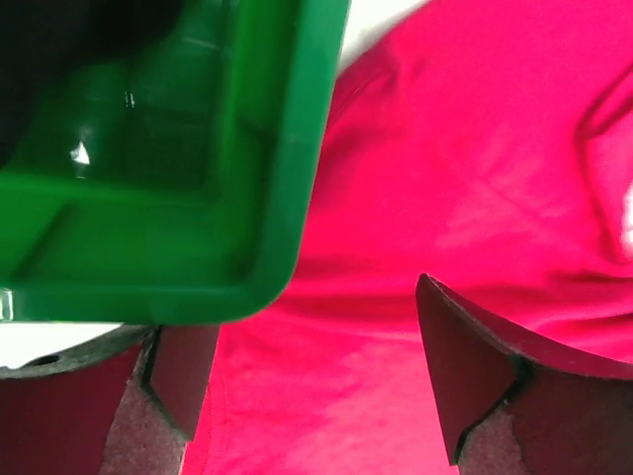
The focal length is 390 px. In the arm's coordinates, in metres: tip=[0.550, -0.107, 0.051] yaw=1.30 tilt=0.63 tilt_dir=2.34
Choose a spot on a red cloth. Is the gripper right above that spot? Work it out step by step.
Red cloth: at (476, 170)
Where the gripper would land: (295, 258)
Gap right in the image ≈ 0.091 m
Gap up in the image ≈ 0.036 m
Image right, in the arm's axes = (cos(yaw), sin(yaw)) = (cos(1.30), sin(1.30)) = (0.267, 0.964)
Image up, in the arm's axes = (-sin(yaw), cos(yaw)) = (-0.964, 0.267)
Move = gap right * image right + gap up * image up = 0.091 * (0.267, 0.964) + 0.036 * (-0.964, 0.267) = (-0.010, 0.097) m
Goal = tip + move = (0.550, -0.107) + (-0.010, 0.097) = (0.540, -0.010) m
Distance to move = sqrt((-0.010)^2 + 0.097^2) = 0.098 m
Lined up (within 0.02 m)? 0.098 >= 0.02, so no
